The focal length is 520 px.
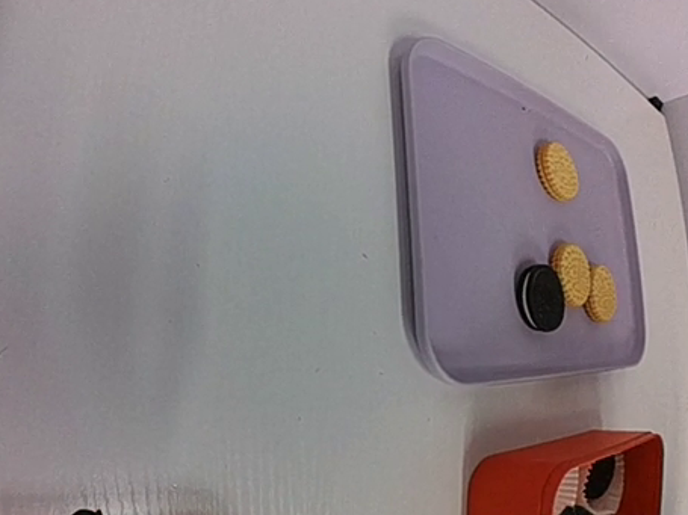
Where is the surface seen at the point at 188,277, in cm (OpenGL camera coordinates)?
(-6.4, -0.8, -20.7)

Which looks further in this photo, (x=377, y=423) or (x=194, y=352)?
(x=377, y=423)

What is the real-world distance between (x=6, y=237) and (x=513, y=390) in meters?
0.299

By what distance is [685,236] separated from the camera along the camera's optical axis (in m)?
0.611

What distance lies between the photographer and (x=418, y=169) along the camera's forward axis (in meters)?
0.287

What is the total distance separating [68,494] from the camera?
0.161 metres

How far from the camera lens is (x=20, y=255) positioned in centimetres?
16.8

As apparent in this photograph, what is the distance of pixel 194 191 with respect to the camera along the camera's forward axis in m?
0.215

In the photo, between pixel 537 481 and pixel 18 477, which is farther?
pixel 537 481

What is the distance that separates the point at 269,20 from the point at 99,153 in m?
0.121

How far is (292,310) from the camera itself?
0.767ft

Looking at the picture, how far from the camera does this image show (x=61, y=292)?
0.175 meters

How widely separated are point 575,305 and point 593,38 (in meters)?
0.377

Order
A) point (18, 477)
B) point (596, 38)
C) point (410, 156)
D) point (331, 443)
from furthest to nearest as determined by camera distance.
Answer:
point (596, 38) > point (410, 156) > point (331, 443) > point (18, 477)

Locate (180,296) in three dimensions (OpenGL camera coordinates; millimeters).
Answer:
(-67, -16, -204)

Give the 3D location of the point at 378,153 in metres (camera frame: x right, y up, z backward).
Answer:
(0.019, 0.058, -0.282)

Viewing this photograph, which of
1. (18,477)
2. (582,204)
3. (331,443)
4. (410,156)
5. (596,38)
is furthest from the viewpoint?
(596,38)

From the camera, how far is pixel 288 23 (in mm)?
263

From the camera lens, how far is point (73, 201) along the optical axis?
7.22 inches

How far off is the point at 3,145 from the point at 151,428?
0.419 ft

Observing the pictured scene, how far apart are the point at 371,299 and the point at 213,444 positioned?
10.7cm

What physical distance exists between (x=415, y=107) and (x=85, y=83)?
0.184m

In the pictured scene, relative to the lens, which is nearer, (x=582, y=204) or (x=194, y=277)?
(x=194, y=277)
